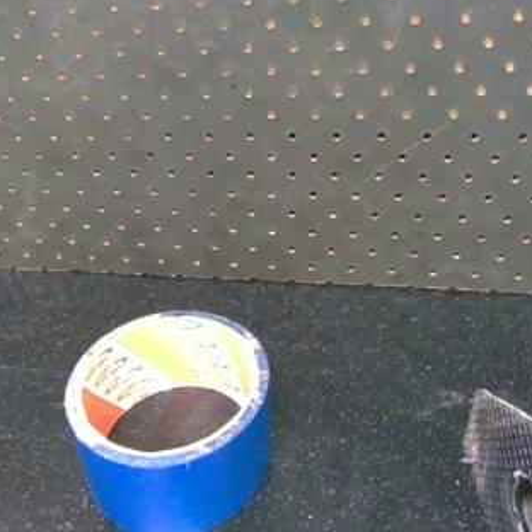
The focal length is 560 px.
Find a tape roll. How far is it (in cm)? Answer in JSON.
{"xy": [169, 379], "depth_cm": 30.2}
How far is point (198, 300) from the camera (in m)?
0.37
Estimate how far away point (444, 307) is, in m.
0.35
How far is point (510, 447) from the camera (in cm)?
8.5
